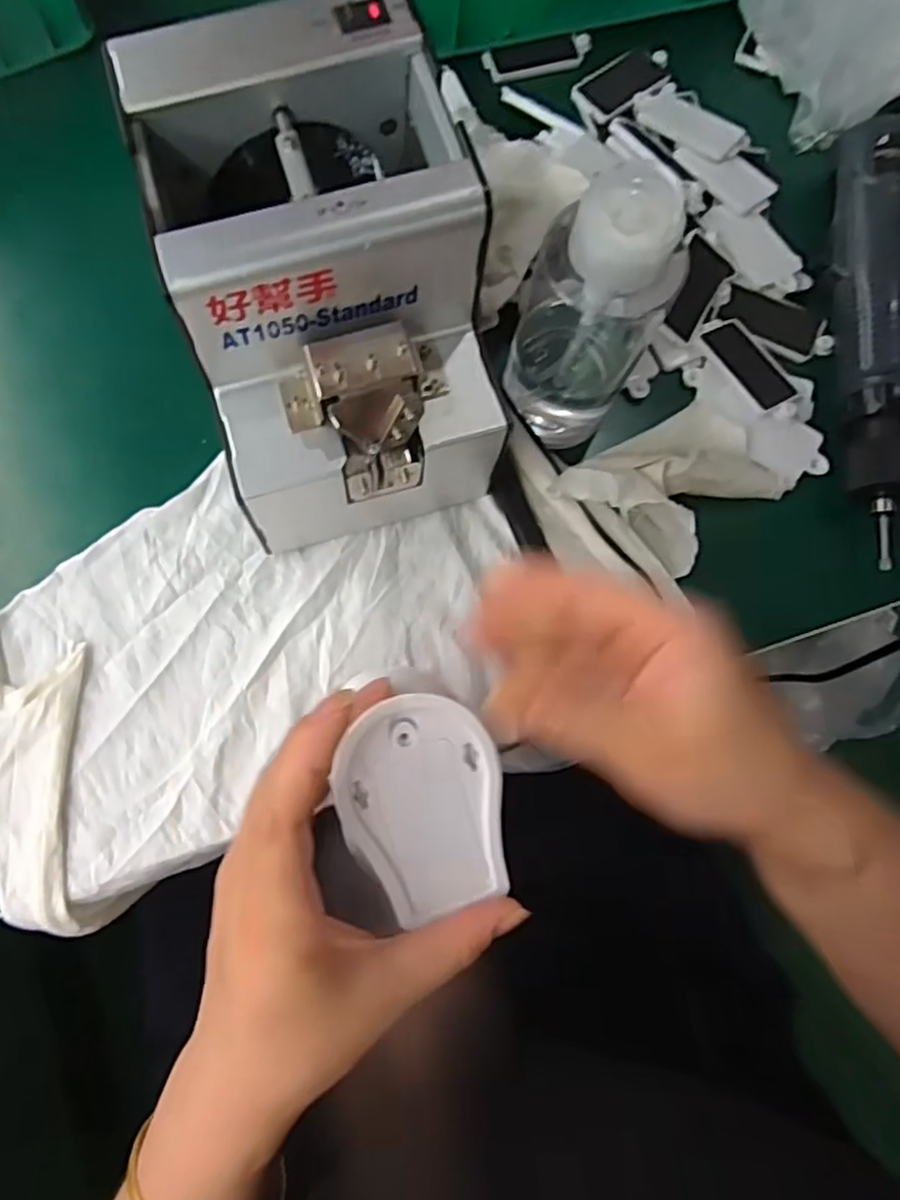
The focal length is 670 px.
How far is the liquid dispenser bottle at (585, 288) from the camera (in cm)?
31.5
